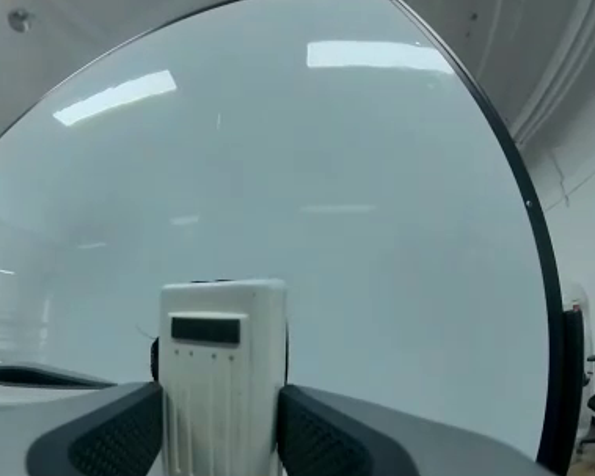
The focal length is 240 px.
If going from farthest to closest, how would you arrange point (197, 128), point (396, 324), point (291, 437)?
1. point (197, 128)
2. point (396, 324)
3. point (291, 437)

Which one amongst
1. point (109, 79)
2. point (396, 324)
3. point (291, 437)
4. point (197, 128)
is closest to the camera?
point (291, 437)

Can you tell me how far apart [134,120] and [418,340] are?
38.5cm

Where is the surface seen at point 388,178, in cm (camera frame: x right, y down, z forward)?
(7.7, -5.0, 20.5)

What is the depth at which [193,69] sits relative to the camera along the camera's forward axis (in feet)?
0.897

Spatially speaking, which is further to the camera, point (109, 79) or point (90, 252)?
point (109, 79)

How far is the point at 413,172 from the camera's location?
0.678 ft

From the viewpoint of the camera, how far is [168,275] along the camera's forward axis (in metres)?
0.180

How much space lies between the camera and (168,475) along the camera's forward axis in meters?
0.061

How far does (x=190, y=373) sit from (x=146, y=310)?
0.133 m

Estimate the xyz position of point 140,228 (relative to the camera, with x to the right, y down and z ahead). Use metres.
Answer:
(-0.150, -0.013, 0.198)

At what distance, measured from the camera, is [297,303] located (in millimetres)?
170

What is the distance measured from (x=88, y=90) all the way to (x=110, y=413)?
54.2cm

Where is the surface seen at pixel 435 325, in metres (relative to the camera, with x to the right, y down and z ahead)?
(0.102, 0.059, 0.164)

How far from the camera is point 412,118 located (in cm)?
22.6

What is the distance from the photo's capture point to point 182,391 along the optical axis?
7.1 centimetres

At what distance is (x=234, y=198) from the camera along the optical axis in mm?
201

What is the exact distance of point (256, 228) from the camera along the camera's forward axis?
19.1cm

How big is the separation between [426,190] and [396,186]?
0.026m

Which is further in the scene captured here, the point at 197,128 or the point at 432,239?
the point at 197,128

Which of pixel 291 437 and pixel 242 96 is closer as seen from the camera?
pixel 291 437

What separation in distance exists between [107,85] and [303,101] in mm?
354

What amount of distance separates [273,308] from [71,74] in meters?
0.709
